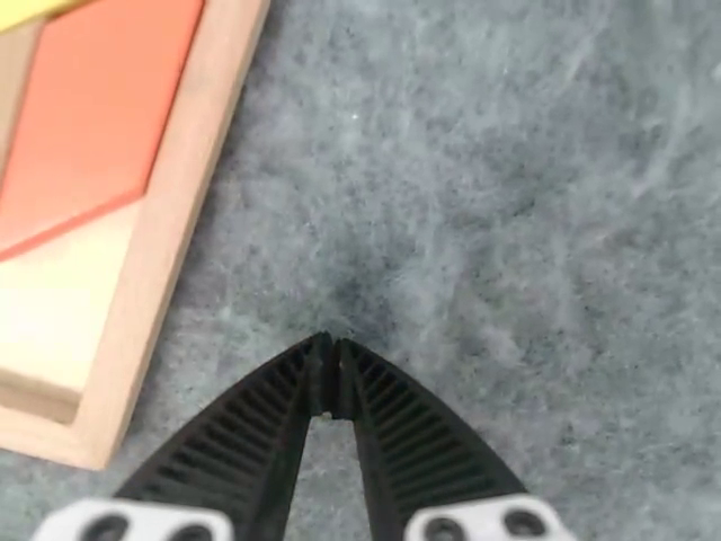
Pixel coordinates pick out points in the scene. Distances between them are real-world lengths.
how far between pixel (519,269) and pixel (439,78)

~48mm

How far away does pixel (499,53) sit from the point where this was shot?

Its depth is about 113mm.

Pixel (439,78) — depth?

The depth is 113mm.

Give an estimate of the distance between pixel (661,130) and pixel (486,227).

I'd say 46mm.

please estimate depth for pixel (170,272)

Around 110mm.

Estimate depth: pixel (486,227).

Roughly 120mm from the viewpoint.

Depth of pixel (46,262) from the viewer?

Around 114mm.

dist pixel (499,53) to pixel (46,262)?

It comes to 111mm.

